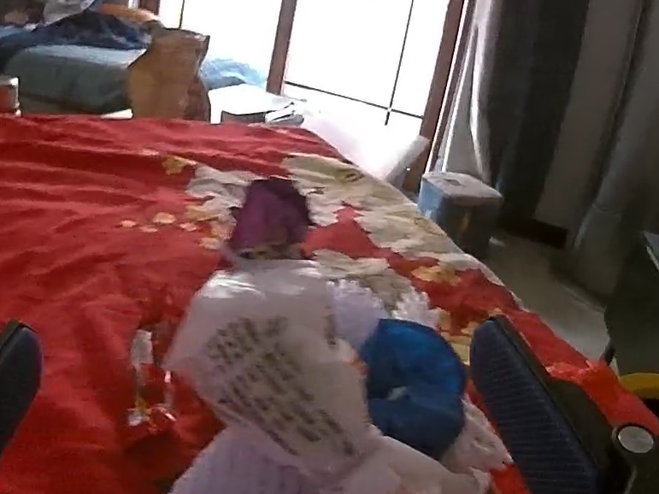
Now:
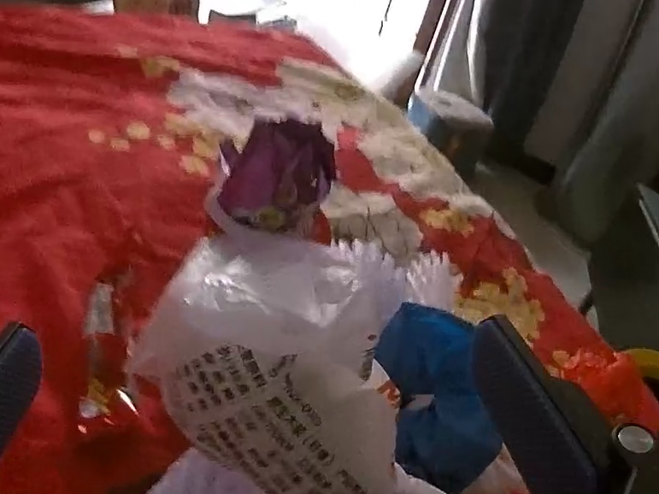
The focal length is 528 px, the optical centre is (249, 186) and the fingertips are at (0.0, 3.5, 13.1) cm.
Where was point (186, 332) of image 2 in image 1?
[205, 317]
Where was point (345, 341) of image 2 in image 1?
[309, 306]
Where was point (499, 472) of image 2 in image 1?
[472, 447]
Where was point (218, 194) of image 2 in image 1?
[229, 241]
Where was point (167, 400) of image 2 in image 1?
[195, 379]
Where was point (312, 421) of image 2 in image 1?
[296, 371]
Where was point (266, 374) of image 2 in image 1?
[261, 336]
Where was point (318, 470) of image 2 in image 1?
[303, 408]
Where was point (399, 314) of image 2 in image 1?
[376, 329]
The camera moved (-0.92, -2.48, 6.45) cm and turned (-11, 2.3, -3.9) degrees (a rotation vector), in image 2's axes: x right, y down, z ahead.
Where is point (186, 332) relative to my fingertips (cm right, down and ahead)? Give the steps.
Match in image 1: (205, 317)
Lens distortion: small
Without the rotation = (205, 317) rotated by (11, -2.3, 3.9) degrees = (180, 210)
Disparity in y = 210 − 332 = -122 px
Pixels from centre = 210 − 186 = 24 px
Depth = (focal length × move down − pixels from centre × move ahead) / disparity = (528 × (-2.48) − 24 × 6.45) / (-122) = (-1309.44 − 154.8) / (-122) = -1464.24 / (-122) = 12.0 cm
Right of the camera = (x − centre x) × depth / focal length = (186 − 249) × 12.0 / 528 = -1.4 cm
Down from the camera = (y − centre y) × depth / focal length = (332 − 186) × 12.0 / 528 = 3.3 cm
Offset = (right, down, depth) − fingertips = (-1.4, 3.3, 12.0) − (0.0, 3.5, 13.1) = (-1.4, -0.2, -1.1) cm
Is that point where the fingertips would close? yes
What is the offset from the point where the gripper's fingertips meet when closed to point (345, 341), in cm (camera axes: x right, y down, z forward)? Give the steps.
Match in image 1: (309, 306)
Lens distortion: small
Without the rotation = (309, 306) rotated by (11, -2.3, 3.9) degrees = (282, 205)
Disparity in y = 205 − 341 = -136 px
Pixels from centre = 205 − 186 = 19 px
Depth = (focal length × move down − pixels from centre × move ahead) / disparity = (528 × (-2.48) − 19 × 6.45) / (-136) = (-1309.44 − 122.55) / (-136) = -1431.99 / (-136) = 10.5 cm
Right of the camera = (x − centre x) × depth / focal length = (345 − 249) × 10.5 / 528 = 1.9 cm
Down from the camera = (y − centre y) × depth / focal length = (341 − 186) × 10.5 / 528 = 3.1 cm
Offset = (right, down, depth) − fingertips = (1.9, 3.1, 10.5) − (0.0, 3.5, 13.1) = (1.9, -0.4, -2.6) cm
Is that point where the fingertips would close? yes
